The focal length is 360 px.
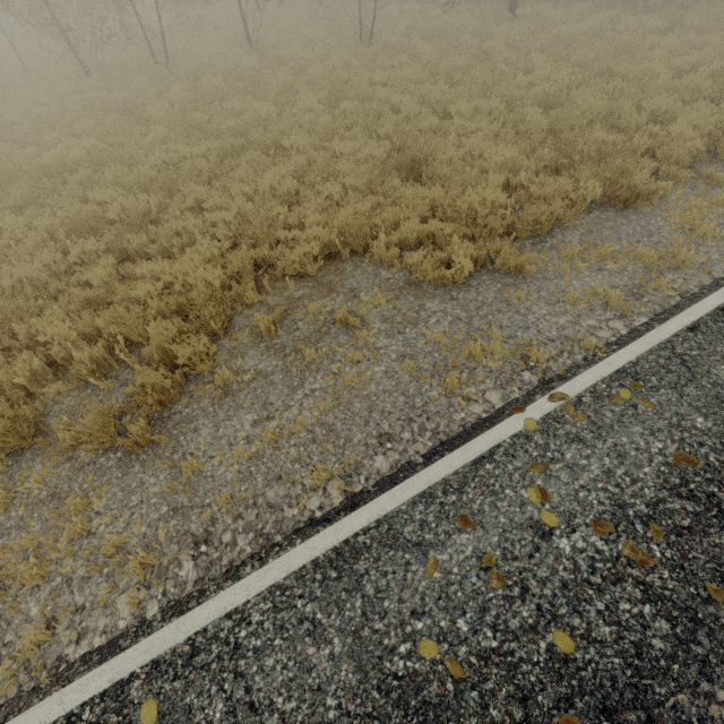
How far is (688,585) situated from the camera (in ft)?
8.76

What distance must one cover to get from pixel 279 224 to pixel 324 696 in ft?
20.2

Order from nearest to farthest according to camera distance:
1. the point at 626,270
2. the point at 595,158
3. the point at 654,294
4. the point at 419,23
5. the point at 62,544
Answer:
1. the point at 62,544
2. the point at 654,294
3. the point at 626,270
4. the point at 595,158
5. the point at 419,23

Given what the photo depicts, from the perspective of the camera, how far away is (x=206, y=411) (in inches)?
170

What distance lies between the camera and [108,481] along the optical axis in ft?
12.7

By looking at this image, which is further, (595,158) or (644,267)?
(595,158)

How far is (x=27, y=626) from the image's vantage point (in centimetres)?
309

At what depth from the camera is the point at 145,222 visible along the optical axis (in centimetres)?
707

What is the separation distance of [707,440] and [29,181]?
13012 mm

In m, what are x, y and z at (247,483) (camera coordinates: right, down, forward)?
(-1.18, 1.25, 3.72)

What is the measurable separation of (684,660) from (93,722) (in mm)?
4081

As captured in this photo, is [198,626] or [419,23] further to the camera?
[419,23]

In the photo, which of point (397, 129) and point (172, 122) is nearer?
point (397, 129)

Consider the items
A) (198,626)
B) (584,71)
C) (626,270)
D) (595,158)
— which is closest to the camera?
(198,626)

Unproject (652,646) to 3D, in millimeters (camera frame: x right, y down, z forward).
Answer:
(1984, 1945, 2475)

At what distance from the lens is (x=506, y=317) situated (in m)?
4.84

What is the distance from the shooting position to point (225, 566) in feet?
10.6

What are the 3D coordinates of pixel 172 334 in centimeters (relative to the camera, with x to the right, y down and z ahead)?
(-247, -36, 471)

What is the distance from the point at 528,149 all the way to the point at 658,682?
8.32 metres

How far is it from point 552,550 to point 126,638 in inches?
138

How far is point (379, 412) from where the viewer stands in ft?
13.5

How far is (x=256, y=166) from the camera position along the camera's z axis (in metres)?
7.61

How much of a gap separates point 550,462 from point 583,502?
1.35 feet
